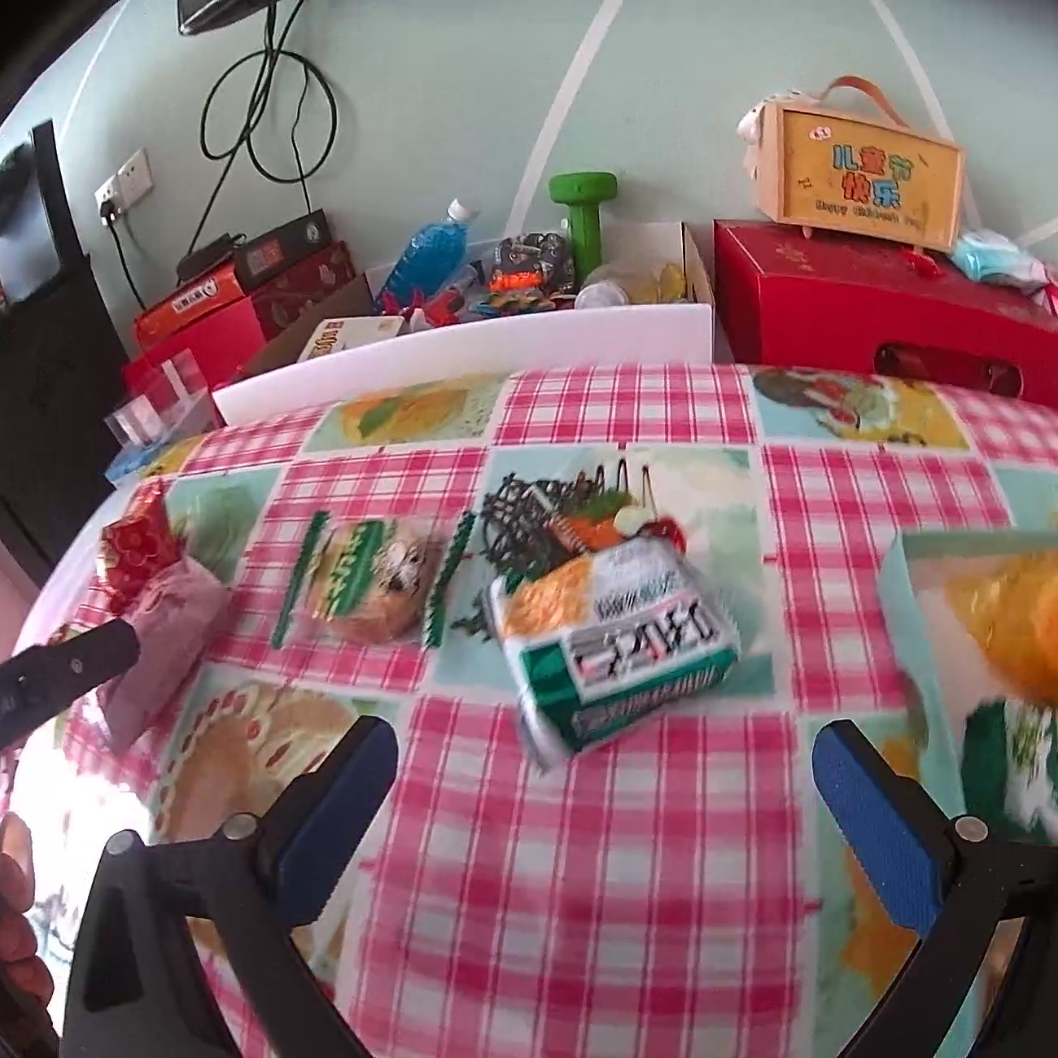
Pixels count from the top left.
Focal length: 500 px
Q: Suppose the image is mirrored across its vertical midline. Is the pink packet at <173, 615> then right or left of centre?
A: Right.
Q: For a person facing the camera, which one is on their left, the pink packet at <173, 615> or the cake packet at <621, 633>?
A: The cake packet.
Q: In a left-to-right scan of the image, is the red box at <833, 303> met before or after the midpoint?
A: After.
